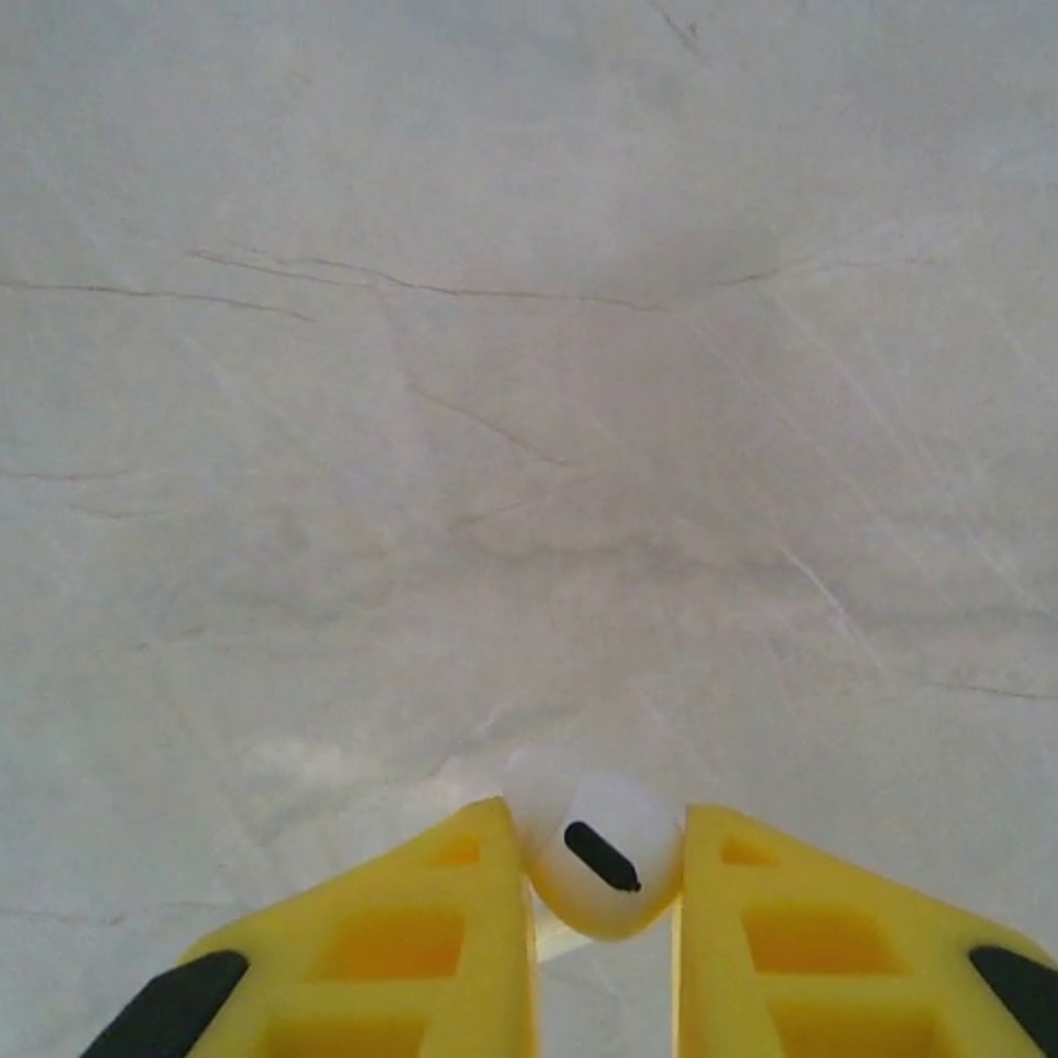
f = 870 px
Could you estimate how far the white earbud is from the camera? Give it in cm.
approximately 8.3 centimeters
Estimate the white earbud's real width, not how big it looks in the image. Give it in cm.
approximately 1.5 centimeters
